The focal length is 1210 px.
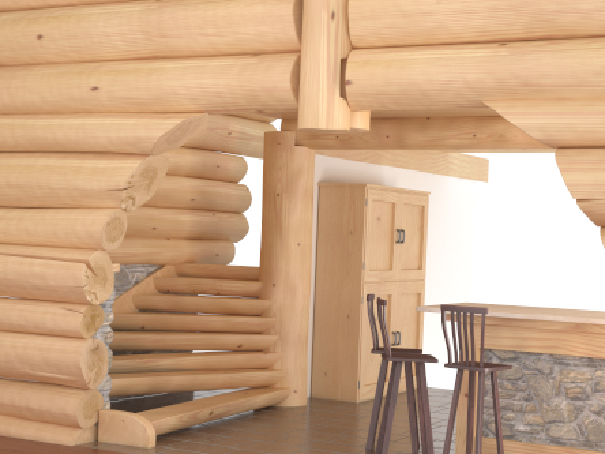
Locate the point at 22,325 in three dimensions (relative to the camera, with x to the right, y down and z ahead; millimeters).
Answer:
(-2388, 837, 10182)

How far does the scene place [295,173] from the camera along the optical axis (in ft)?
42.0

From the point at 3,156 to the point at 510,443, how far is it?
4961 mm

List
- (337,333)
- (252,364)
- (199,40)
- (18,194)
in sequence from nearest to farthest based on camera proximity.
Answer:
(199,40) < (18,194) < (252,364) < (337,333)

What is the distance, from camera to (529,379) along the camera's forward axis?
9880 millimetres

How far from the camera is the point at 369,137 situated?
12386 mm

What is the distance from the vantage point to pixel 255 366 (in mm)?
12587

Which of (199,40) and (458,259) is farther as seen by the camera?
(458,259)

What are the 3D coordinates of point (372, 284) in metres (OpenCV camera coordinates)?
(0.78, 0.64, 13.50)

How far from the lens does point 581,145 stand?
813 centimetres

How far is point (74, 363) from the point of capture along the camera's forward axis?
32.3 ft

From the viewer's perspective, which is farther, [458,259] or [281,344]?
[458,259]

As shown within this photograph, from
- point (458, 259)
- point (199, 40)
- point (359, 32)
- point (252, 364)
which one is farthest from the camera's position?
point (458, 259)

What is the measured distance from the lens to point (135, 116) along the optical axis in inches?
384

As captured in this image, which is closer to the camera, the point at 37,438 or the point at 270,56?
the point at 270,56

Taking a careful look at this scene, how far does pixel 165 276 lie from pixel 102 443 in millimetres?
3425

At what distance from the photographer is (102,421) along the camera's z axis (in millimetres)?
10096

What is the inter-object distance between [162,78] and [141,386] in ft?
9.78

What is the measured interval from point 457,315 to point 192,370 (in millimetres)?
3611

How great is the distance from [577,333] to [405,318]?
4898 millimetres

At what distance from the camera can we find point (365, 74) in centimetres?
872

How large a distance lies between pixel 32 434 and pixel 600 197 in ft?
16.7

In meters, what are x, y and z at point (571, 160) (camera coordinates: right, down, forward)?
(1.75, -0.43, 8.00)
